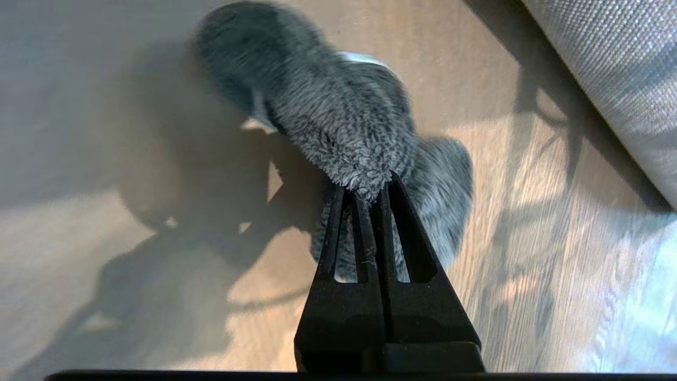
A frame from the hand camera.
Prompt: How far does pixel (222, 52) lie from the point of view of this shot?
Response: 0.149 meters

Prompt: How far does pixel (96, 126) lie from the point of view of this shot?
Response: 0.154 meters

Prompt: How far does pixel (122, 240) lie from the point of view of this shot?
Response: 0.172 meters

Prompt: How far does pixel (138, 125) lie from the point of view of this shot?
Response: 0.161 meters

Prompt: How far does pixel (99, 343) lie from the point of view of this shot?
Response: 0.182 meters

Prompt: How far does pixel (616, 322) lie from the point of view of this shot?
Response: 0.502 meters

